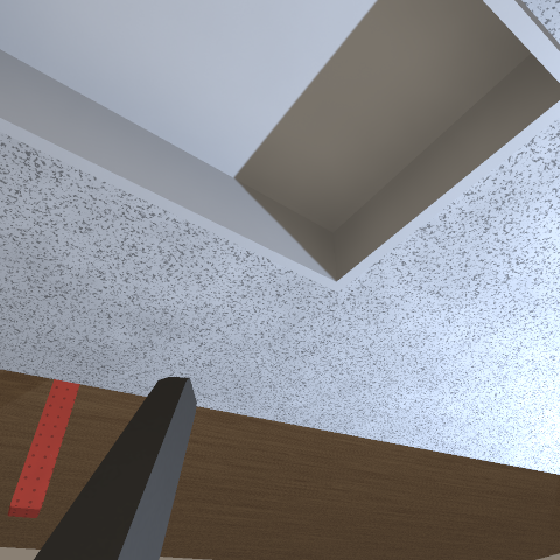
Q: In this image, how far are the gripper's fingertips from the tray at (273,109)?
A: 16.7 centimeters
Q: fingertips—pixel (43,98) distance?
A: 19.0 centimeters
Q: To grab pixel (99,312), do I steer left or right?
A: left
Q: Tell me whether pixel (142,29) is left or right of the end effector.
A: left
